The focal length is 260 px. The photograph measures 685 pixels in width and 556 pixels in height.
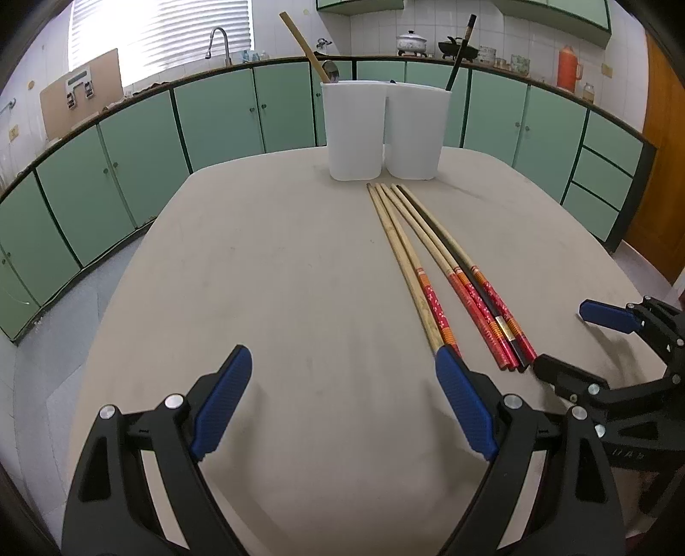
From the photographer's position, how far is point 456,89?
3.913ft

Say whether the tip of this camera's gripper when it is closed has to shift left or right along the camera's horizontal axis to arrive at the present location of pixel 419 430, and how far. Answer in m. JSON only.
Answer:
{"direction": "right", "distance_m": 0.037}

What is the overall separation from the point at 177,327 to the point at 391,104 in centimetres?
29.6

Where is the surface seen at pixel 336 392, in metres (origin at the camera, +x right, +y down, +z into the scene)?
(-0.004, 0.058, 0.129)

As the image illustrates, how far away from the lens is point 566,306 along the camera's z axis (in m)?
0.157

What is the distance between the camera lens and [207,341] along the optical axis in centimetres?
15.2

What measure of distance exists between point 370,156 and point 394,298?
0.639 ft

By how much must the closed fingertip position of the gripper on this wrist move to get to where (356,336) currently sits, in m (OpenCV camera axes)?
(0.007, -0.002, 0.023)

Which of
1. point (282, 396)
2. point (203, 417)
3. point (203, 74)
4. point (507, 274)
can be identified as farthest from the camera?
point (203, 74)

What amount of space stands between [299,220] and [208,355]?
0.152 metres

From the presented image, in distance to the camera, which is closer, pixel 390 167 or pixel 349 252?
pixel 349 252

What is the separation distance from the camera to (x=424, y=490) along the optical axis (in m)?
0.089

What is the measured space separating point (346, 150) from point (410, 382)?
0.833 ft

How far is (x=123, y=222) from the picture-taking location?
1.056 meters

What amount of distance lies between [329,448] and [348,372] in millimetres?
43

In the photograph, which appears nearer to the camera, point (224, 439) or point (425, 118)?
point (224, 439)

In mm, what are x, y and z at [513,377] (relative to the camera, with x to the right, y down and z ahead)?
(100, 58, 125)

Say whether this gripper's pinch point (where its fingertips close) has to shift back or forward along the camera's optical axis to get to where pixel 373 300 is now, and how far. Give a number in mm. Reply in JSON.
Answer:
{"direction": "forward", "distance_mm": 43}

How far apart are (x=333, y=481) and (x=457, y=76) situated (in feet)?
5.983

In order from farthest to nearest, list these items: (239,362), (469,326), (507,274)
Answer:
(507,274) → (469,326) → (239,362)

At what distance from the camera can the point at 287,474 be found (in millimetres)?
98

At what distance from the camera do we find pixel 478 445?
6.5 centimetres

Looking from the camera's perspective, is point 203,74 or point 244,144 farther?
point 244,144

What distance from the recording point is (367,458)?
10.3cm

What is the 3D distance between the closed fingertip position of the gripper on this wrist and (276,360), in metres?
0.042

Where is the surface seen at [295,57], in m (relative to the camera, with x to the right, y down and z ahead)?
(-0.317, -1.437, 1.221)

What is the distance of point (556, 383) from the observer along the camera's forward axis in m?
0.104
